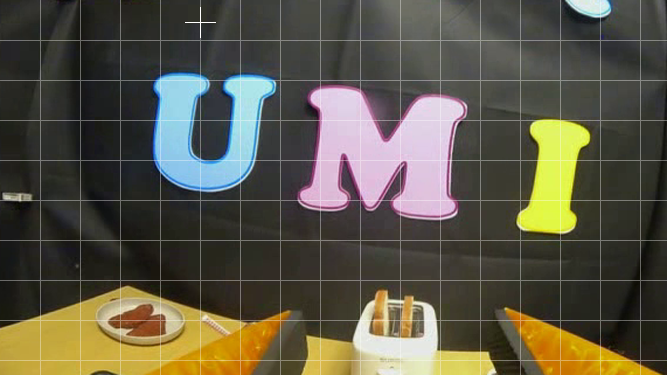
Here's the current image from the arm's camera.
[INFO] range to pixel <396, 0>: 777 millimeters.
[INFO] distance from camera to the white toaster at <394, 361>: 458 millimeters.
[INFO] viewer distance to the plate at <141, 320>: 710 millimeters.
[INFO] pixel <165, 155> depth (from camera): 900 millimeters.
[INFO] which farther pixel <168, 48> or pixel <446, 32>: Pixel <168, 48>.
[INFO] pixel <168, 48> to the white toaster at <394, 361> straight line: 958 millimeters.
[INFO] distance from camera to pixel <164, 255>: 918 millimeters.
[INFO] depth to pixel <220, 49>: 864 millimeters.
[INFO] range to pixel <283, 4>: 829 millimeters.
